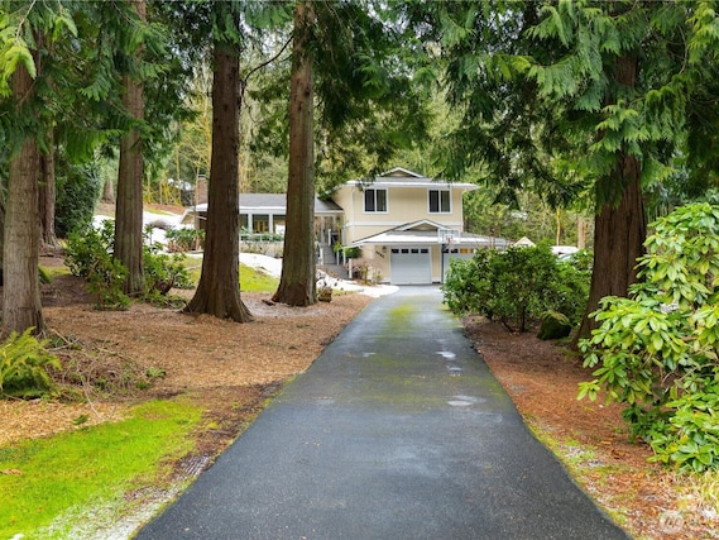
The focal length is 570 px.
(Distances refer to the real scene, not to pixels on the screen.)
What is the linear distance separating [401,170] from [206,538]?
33.7 meters

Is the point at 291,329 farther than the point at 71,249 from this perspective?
No

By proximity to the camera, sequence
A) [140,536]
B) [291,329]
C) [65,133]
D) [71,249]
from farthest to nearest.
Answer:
[71,249] → [291,329] → [65,133] → [140,536]

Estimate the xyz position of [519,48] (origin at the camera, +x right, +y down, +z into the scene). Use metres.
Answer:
(2.19, -3.01, 7.78)

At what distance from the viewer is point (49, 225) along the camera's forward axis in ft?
67.2

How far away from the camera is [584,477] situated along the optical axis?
432 cm

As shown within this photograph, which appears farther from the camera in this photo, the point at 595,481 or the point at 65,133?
the point at 65,133

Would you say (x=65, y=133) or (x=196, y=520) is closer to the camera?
(x=196, y=520)

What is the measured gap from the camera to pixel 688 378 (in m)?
4.42

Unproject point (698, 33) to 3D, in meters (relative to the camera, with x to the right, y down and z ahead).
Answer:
(3.31, -2.31, 5.54)

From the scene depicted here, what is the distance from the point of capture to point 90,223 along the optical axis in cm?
2420

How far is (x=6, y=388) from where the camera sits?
6.02m

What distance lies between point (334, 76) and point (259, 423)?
796 centimetres

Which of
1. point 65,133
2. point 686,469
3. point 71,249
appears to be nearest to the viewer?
point 686,469

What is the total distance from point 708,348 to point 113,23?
21.9 ft

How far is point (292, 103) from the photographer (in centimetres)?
1714

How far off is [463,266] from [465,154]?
629cm

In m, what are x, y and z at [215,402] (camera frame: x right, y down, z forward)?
(-1.64, 1.51, 6.58)

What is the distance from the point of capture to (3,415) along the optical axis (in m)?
5.54

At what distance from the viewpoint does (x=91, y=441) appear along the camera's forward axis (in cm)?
500

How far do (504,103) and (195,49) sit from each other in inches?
284

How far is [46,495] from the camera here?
388 centimetres

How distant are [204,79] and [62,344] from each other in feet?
36.6
